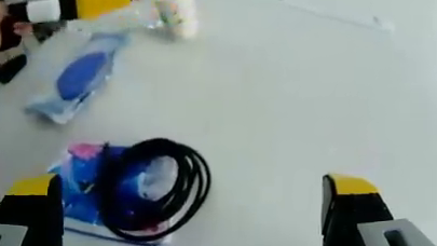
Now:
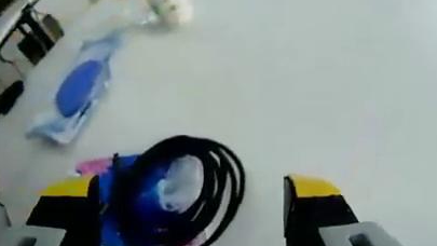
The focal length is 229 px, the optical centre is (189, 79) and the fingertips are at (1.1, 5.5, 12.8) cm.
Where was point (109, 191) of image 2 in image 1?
[96, 173]
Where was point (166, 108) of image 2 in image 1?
[157, 111]
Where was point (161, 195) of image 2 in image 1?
[140, 185]
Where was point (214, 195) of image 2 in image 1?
[183, 191]
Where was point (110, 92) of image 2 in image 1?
[110, 85]
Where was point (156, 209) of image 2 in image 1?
[134, 196]
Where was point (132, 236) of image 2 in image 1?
[108, 216]
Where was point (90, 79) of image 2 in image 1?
[93, 69]
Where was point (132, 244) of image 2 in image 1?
[108, 222]
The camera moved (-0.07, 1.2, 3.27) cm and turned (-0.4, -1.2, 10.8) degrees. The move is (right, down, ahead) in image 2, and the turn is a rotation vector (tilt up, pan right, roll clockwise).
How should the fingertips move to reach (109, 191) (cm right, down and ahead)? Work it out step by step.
Same point in image 1: (96, 173)
Lens distortion: noticeable, but triangulation still works here
With the camera's turn undone = (96, 173) rotated by (0.4, 1.2, -10.8) degrees = (121, 186)
Shift in x = 121 - 109 = 12 px
Pixels from centre = 121 - 189 = -68 px
Depth = (focal length × move right - pixels from centre × move ahead) / shift = (229 × (-0.07) - (-68) × 3.27) / 12 = (-16.03 - (-222.36)) / 12 = 206.33 / 12 = 17.2 cm
Right of the camera ≈ -6.9 cm
Down from the camera ≈ 9.7 cm
From the fingertips = (right, down, depth) - fingertips = (-6.9, 9.7, 17.2) - (1.1, 5.5, 12.8) = (-8.0, 4.2, 4.4) cm
Is that point where the fingertips would close? no
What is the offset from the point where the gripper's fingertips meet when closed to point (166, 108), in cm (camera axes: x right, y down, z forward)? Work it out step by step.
Same point in image 1: (157, 111)
Lens distortion: small
With the camera's turn undone = (157, 111) rotated by (0.4, 1.2, -10.8) degrees = (168, 114)
Shift in y = 114 - 108 = 6 px, too small to triangulate
Estimated depth ≈ 24.1 cm
Right of the camera = (x - centre x) × depth / focal length = (166 - 189) × 24.1 / 229 = -2.4 cm
Down from the camera = (y - centre y) × depth / focal length = (108 - 79) × 24.1 / 229 = 3.1 cm
From the fingertips = (right, down, depth) - fingertips = (-2.4, 3.1, 24.1) - (1.1, 5.5, 12.8) = (-3.5, -2.4, 11.3) cm
Is that point where the fingertips would close? no
